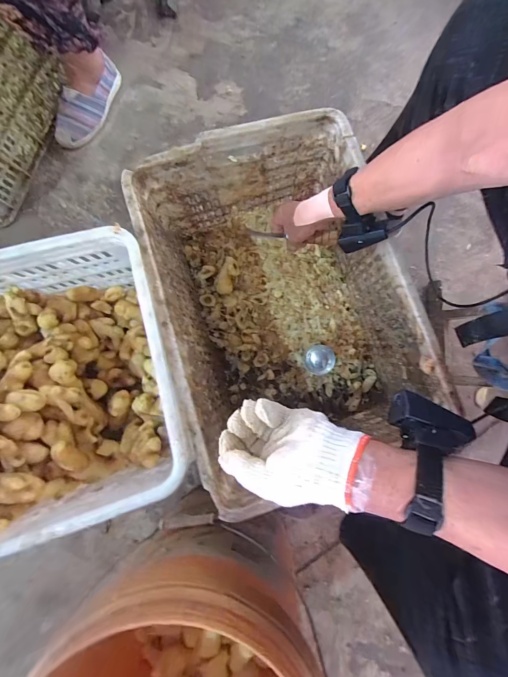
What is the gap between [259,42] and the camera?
783 mm

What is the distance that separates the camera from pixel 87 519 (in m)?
0.423

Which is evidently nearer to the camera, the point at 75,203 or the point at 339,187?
the point at 339,187

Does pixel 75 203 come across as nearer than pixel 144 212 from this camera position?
No

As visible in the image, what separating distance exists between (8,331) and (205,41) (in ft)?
2.784

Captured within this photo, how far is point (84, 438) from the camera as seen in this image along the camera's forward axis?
1.872ft

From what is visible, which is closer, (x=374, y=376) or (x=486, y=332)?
(x=486, y=332)

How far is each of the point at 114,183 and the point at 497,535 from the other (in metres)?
0.896

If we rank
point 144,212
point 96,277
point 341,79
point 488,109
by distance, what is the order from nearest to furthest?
point 488,109 → point 144,212 → point 96,277 → point 341,79

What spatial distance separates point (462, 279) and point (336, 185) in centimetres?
49.8

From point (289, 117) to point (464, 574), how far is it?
1.951 ft

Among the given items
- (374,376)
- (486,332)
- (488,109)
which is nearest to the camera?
(488,109)

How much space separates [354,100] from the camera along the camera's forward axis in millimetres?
751

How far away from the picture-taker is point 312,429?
1.004 feet

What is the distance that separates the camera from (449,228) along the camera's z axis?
2.293 feet

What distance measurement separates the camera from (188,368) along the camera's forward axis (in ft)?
1.518

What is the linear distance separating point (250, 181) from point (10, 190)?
56.1 cm

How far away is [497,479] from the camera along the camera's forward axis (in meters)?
0.250

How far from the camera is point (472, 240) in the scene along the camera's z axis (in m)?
0.695

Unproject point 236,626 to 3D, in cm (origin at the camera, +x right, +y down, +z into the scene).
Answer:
(-1.1, 26.5, 33.2)

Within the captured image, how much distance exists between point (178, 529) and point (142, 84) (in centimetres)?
99.0

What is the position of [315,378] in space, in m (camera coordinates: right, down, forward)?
(0.138, 0.074, 0.674)

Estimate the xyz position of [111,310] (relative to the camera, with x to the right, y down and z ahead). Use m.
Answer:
(-0.263, -0.063, 0.638)
